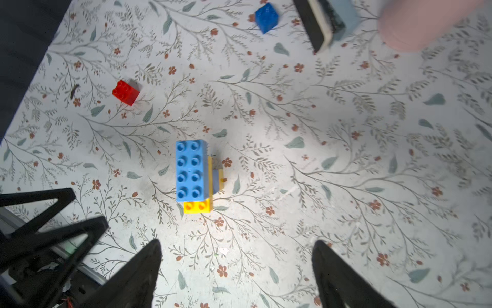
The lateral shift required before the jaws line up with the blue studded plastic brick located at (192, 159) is 53mm to the left.
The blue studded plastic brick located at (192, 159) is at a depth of 192mm.
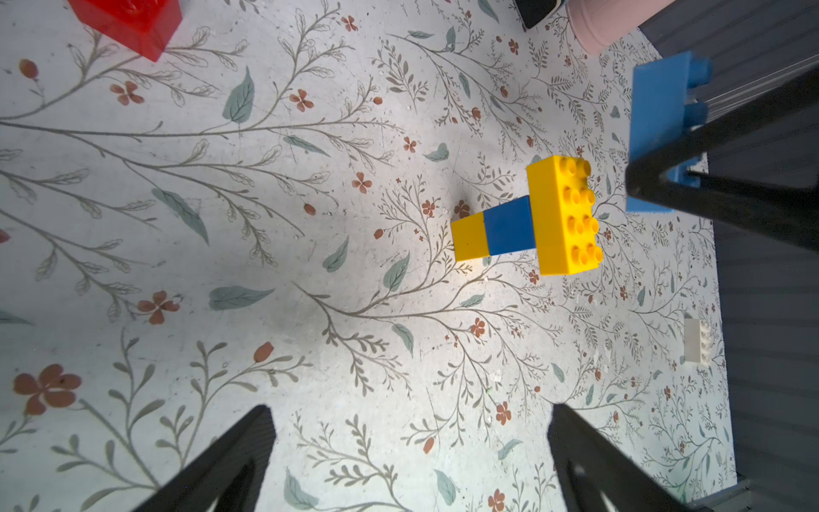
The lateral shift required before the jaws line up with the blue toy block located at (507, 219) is 64mm to the right.
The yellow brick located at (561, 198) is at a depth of 148mm.
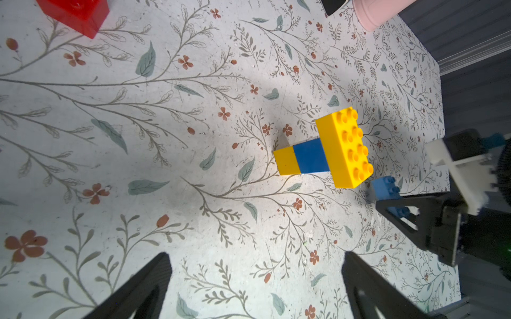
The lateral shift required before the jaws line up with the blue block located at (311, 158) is 57mm to the right.
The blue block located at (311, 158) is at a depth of 179mm.
